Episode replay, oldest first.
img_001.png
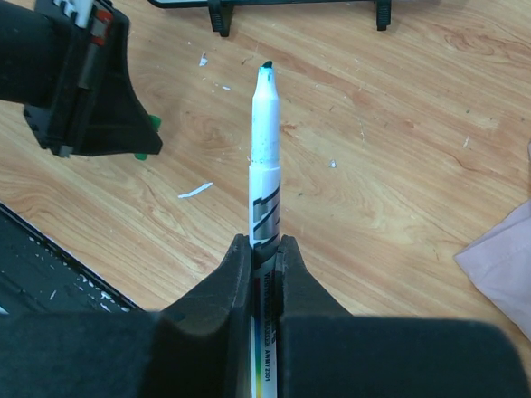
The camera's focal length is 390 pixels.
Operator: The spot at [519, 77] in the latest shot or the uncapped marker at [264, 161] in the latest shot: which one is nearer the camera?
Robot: The uncapped marker at [264, 161] in the latest shot is in front.
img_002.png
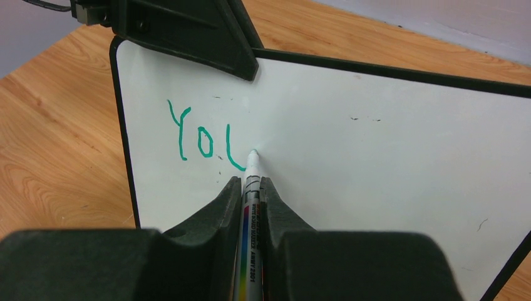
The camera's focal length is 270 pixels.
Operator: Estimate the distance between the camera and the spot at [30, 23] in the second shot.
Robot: I'd say 19.4 inches.
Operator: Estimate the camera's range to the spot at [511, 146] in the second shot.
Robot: Looks like 5.8 inches.
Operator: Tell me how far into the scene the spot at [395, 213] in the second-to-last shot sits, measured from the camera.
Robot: The spot at [395, 213] in the second-to-last shot sits about 12.7 inches away.
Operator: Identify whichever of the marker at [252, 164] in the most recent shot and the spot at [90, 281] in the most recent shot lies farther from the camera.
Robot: The marker at [252, 164] in the most recent shot is farther.
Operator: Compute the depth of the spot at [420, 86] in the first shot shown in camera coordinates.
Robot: 13.7 inches from the camera.
